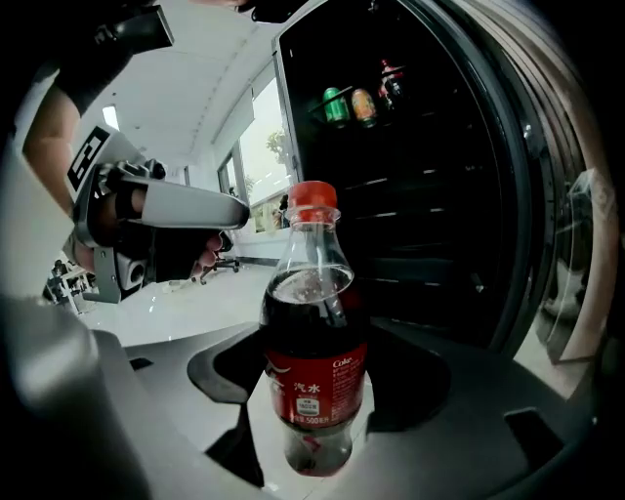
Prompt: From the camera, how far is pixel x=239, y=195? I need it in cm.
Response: 214.2 cm

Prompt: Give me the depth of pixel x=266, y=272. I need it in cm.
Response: 142.4 cm

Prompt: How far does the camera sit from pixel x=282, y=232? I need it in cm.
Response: 129.4 cm

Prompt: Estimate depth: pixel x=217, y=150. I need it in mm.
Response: 2236 mm

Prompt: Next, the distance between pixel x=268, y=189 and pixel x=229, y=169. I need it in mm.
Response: 1231 mm

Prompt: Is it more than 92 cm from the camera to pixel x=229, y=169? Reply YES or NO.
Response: YES

